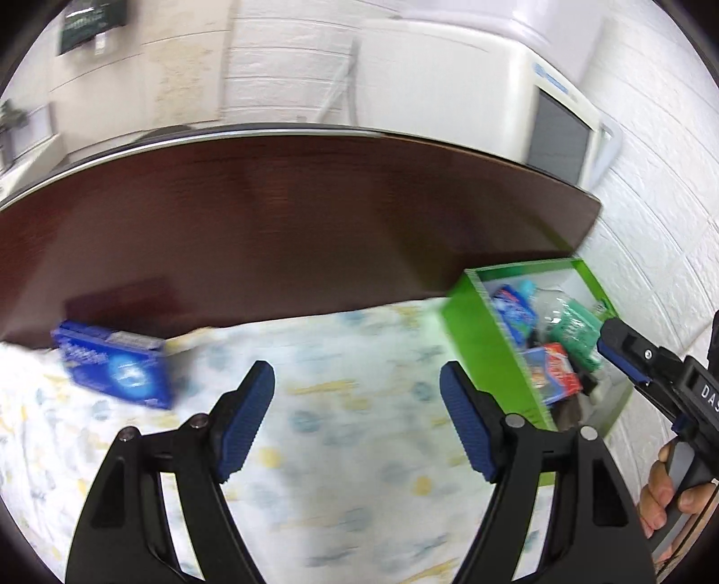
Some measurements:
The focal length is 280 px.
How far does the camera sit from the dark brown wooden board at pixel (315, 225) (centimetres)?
About 16.4 cm.
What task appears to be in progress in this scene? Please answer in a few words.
Possibly sorting items into a box
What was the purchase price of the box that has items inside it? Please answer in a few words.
The photo cannot show its price.
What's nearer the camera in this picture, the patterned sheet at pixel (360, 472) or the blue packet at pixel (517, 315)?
I'd say the patterned sheet.
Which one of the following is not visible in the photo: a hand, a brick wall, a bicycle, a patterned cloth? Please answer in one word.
Bicycle
